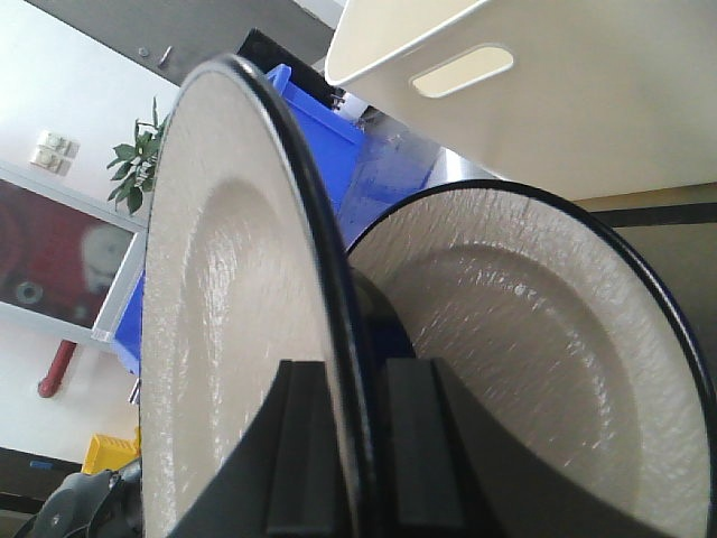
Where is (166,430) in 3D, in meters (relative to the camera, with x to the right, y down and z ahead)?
(-0.081, 0.074, 0.233)

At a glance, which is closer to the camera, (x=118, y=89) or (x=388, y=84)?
(x=388, y=84)

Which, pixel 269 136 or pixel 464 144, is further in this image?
pixel 464 144

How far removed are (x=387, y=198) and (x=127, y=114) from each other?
1918 mm

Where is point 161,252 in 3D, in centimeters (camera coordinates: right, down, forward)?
(-8.4, 0.0, 23.5)

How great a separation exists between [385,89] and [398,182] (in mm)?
337

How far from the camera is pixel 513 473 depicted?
0.076 metres

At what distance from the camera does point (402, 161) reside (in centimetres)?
69.9

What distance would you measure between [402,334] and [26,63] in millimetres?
2344

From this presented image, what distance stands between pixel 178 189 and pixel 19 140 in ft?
7.373

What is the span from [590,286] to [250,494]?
0.189 m

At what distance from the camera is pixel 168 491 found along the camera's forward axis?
22.6 centimetres

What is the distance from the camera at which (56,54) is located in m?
2.130

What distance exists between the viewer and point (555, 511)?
68 mm

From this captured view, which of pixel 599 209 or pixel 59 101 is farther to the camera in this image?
pixel 59 101

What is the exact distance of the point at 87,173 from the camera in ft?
7.189

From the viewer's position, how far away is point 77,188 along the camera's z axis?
217.3 cm

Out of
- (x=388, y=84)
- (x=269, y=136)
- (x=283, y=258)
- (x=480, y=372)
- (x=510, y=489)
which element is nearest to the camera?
(x=510, y=489)

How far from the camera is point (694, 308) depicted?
320 mm

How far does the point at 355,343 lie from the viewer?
91 mm

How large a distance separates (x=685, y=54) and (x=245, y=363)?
0.785 feet

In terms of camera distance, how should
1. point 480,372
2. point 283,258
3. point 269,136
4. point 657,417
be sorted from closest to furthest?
point 269,136, point 283,258, point 657,417, point 480,372

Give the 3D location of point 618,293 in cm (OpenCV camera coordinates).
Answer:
(10.1, 1.6, 21.9)
